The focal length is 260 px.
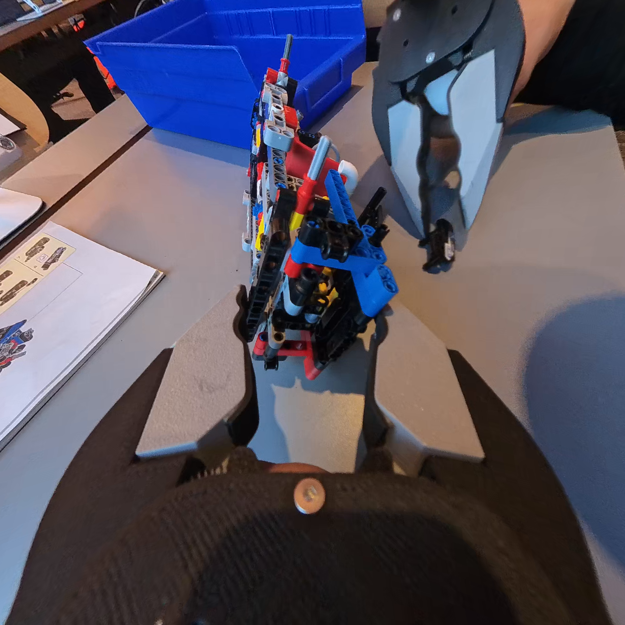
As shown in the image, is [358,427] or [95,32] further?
[95,32]

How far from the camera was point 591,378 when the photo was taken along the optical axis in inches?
5.86

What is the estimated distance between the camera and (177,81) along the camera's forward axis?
0.301 meters

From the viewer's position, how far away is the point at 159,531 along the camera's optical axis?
0.045 metres

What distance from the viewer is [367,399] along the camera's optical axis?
2.93 inches

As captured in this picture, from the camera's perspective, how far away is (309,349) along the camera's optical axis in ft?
0.461

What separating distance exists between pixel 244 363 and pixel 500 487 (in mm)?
71

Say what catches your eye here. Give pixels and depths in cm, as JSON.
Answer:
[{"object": "blue bin", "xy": [219, 67], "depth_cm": 25.1}, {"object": "grey table", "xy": [169, 202], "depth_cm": 30.4}, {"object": "open instruction booklet", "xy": [67, 321], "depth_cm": 22.8}, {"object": "lego model", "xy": [304, 236], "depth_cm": 9.0}]

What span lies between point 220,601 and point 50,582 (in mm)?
30

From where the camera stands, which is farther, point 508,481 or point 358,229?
point 358,229

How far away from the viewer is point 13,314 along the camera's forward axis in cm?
24.3

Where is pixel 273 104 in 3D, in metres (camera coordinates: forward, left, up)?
(0.160, 0.024, 0.127)

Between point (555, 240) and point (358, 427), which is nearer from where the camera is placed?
point (358, 427)

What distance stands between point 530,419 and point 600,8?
1.053 feet

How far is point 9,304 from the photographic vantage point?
0.251 meters

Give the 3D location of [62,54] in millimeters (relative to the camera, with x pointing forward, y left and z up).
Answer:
(1292, 1232, 1272)

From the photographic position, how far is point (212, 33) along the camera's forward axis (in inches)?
17.24
